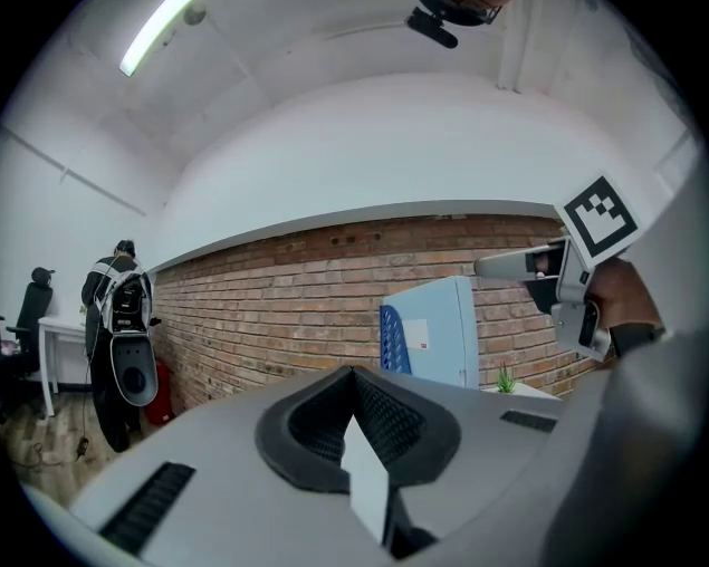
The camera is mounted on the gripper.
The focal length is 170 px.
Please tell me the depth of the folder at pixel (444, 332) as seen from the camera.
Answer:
~9.8 inches
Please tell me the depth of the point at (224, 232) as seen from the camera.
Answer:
~31.1 inches
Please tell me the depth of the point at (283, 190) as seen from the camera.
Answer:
~28.9 inches
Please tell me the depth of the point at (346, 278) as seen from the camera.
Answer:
~27.6 inches
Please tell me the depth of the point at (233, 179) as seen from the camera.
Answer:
~36.2 inches
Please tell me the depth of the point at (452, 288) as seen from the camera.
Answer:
~9.4 inches
